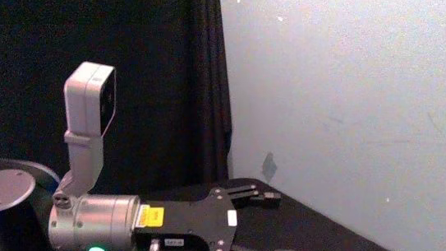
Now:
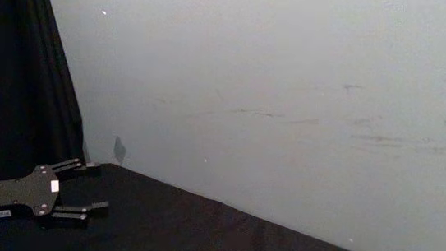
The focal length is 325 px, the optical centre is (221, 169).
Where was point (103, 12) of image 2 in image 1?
[279, 18]
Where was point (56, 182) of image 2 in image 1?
[233, 213]
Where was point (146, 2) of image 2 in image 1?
[338, 6]
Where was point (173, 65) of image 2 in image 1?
[363, 80]
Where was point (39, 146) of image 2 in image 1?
[189, 151]
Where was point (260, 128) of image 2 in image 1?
out of view
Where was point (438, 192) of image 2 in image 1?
out of view
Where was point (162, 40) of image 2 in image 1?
[351, 50]
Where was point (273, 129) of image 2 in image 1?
out of view
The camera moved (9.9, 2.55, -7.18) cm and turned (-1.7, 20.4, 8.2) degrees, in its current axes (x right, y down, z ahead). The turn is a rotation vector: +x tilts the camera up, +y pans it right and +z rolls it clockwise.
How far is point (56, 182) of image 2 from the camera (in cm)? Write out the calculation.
Match in image 1: (233, 213)
Lens distortion: small
Without the rotation = (233, 213) rotated by (1.7, -20.4, -8.2) degrees = (120, 211)
Shift in x = 120 − 56 = 64 px
Pixels from centre = 120 − 221 = -101 px
Depth = (focal length × move right − pixels from centre × move ahead) / shift = (325 × 9.9 − (-101) × (-7.18)) / 64 = (3217.5 − 725.18) / 64 = 2492.32 / 64 = 38.9 cm
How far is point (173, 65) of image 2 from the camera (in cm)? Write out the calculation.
Match in image 1: (363, 80)
Lens distortion: small
Without the rotation = (363, 80) rotated by (1.7, -20.4, -8.2) degrees = (227, 67)
Shift in x = 227 − 173 = 54 px
Pixels from centre = 227 − 221 = 6 px
Depth = (focal length × move right − pixels from centre × move ahead) / shift = (325 × 9.9 − 6 × (-7.18)) / 54 = (3217.5 − (-43.08)) / 54 = 3260.58 / 54 = 60.4 cm
